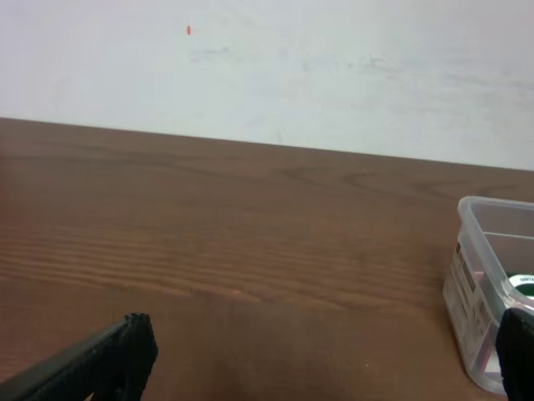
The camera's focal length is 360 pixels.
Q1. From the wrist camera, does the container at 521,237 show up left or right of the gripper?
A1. right

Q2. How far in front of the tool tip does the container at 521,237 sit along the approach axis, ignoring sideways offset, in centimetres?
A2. 20.9 centimetres

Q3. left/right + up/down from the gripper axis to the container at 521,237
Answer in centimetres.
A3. right by 18.5 centimetres; down by 10.2 centimetres

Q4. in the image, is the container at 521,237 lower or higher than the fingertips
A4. higher

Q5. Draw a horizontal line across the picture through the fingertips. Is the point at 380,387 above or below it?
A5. below

